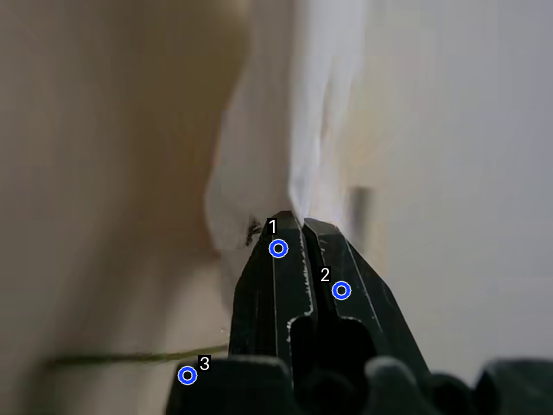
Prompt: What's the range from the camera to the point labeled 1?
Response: Roughly 2.7 inches from the viewpoint.

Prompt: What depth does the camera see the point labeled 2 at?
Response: 2.4 inches, roughly.

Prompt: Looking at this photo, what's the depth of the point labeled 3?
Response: Maybe 2.0 inches.

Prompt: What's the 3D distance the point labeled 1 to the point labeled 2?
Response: ~0.6 inches

